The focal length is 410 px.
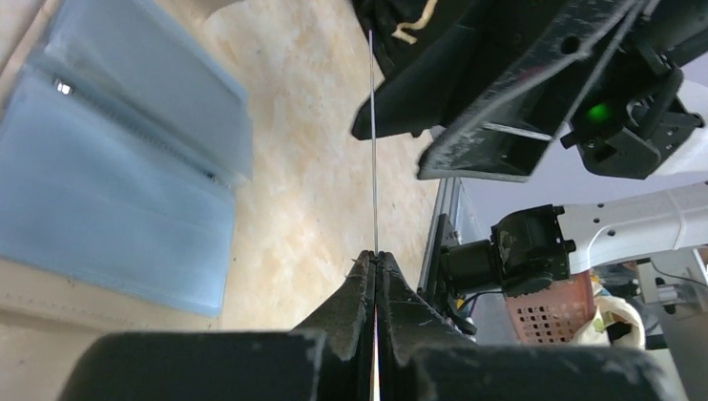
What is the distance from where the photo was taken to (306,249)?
0.889 feet

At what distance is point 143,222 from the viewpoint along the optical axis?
0.530ft

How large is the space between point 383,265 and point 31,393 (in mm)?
109

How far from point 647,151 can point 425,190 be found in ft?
1.004

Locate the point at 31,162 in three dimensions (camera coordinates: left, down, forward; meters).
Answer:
(0.100, -0.012, 0.132)

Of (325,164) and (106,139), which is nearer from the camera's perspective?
(106,139)

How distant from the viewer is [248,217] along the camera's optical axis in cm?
22.8

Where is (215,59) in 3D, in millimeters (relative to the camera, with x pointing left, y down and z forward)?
(77, -78, 234)

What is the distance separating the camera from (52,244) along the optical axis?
0.429ft

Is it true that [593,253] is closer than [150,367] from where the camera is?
No

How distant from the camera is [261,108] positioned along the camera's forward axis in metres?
0.266

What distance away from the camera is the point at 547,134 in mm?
190

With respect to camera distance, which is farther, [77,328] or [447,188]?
[447,188]

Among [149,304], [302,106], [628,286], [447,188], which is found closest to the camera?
[149,304]

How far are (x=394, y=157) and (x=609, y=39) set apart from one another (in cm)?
31.9

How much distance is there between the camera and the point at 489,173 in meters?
0.184

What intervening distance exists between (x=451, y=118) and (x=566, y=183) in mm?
655

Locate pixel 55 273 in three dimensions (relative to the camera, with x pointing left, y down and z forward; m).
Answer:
(0.092, 0.023, 0.131)

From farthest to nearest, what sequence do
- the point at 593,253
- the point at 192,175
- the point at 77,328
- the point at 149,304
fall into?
the point at 593,253, the point at 192,175, the point at 149,304, the point at 77,328

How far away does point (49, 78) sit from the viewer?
0.146 meters

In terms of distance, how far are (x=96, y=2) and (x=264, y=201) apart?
0.399 feet

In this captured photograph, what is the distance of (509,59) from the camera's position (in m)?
0.183

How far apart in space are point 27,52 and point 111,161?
0.044m
